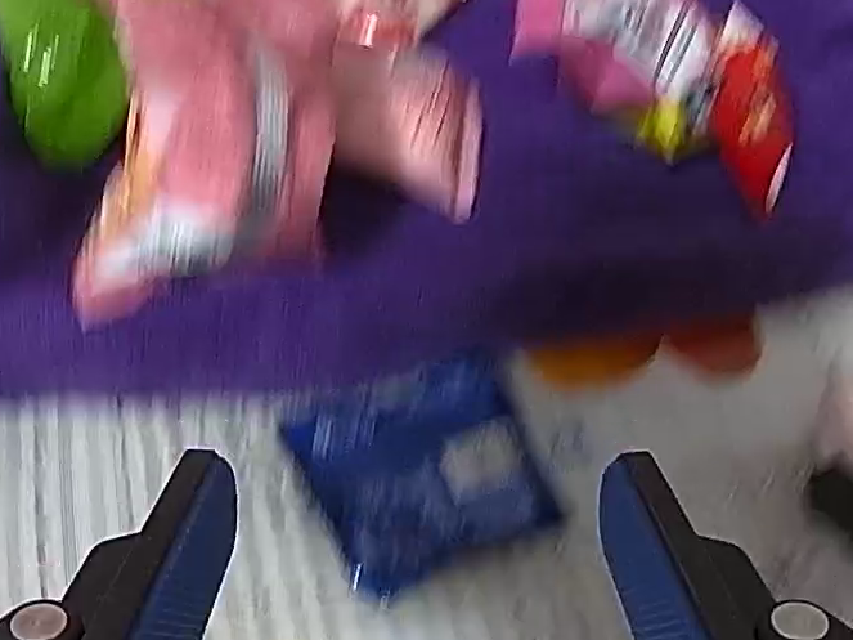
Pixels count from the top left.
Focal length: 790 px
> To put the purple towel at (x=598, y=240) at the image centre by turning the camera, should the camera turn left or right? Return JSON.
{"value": "right"}
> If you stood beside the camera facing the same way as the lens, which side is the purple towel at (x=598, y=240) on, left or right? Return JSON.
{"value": "right"}
